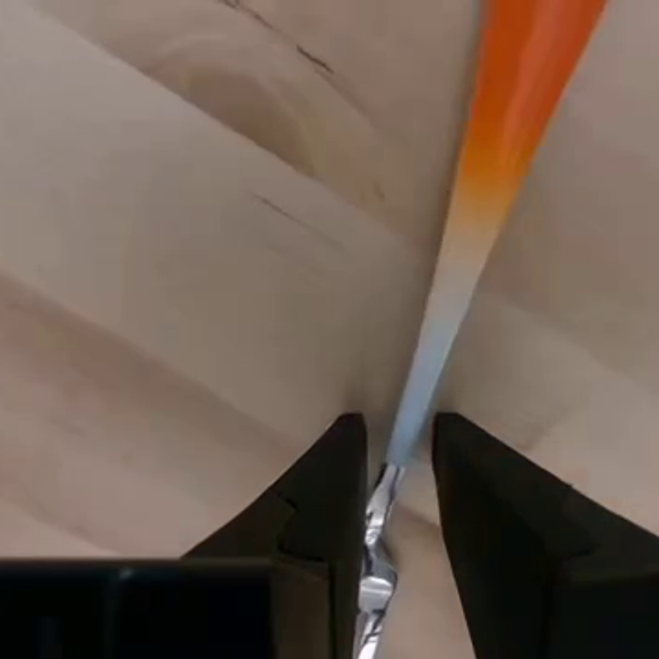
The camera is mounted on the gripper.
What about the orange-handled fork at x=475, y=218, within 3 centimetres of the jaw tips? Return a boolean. false
